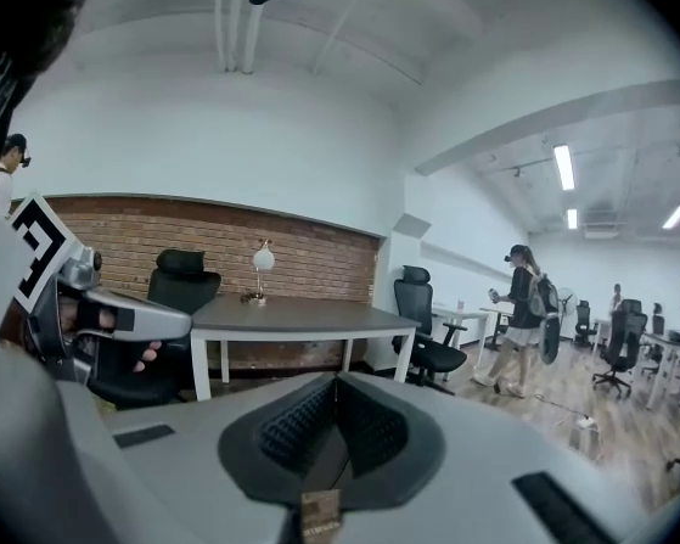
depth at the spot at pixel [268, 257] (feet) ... 3
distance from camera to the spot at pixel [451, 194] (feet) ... 7
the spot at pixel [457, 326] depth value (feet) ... 5
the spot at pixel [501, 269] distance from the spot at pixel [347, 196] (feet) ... 11
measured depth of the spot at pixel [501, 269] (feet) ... 9
